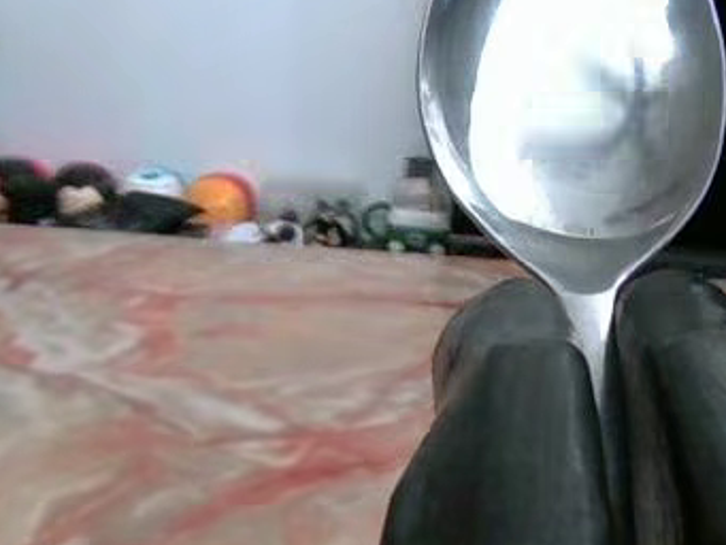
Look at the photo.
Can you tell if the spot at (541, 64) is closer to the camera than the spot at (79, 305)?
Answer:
Yes.
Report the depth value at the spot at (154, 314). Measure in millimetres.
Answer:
680 mm.
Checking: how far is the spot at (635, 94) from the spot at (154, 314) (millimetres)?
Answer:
604 mm.
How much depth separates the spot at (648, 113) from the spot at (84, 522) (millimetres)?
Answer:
299 mm.
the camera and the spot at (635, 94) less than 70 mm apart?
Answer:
No.
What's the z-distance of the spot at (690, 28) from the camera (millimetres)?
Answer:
112 mm.
